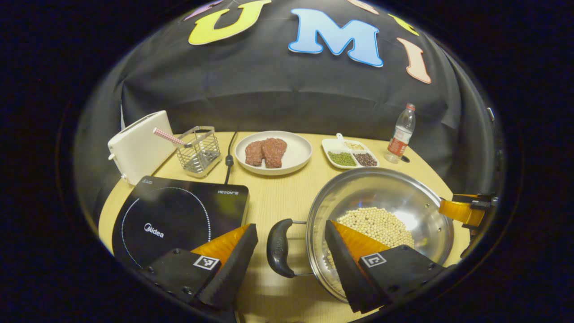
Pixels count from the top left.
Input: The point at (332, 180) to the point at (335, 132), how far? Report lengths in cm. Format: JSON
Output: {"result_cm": 37.5}
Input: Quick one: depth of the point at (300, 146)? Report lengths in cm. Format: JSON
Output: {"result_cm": 43.8}
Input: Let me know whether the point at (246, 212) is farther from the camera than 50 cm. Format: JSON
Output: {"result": false}
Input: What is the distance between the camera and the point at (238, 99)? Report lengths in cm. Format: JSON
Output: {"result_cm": 44.2}
